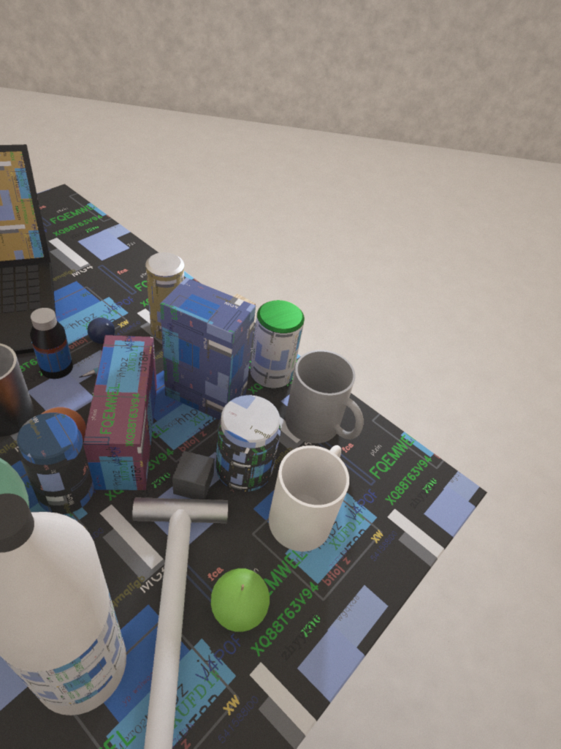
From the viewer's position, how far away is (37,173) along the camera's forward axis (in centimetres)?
246.6

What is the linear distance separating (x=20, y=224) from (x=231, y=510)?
23.01 inches

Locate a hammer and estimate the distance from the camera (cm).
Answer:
[172, 603], 57.3 cm

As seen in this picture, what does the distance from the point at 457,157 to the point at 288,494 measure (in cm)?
301.2

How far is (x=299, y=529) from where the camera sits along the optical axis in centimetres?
61.6

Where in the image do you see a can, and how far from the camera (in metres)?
(276, 343), 0.746 metres

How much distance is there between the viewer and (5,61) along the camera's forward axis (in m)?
2.894

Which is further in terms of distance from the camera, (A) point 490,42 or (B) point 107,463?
(A) point 490,42

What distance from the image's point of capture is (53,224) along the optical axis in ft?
3.363

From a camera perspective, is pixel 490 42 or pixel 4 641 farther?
pixel 490 42

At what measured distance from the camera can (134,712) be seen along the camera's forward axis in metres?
0.527

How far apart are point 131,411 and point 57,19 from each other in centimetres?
293.3

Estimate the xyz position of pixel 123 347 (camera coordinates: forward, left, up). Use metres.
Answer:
(0.703, 0.201, 0.035)

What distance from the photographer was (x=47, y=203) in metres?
1.066

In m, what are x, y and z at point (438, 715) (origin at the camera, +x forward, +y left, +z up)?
(1.212, -0.349, -0.751)

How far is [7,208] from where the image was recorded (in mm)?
872

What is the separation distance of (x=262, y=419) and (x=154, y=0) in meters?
2.818

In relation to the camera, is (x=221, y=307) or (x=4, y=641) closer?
(x=4, y=641)

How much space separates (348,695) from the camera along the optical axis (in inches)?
47.88
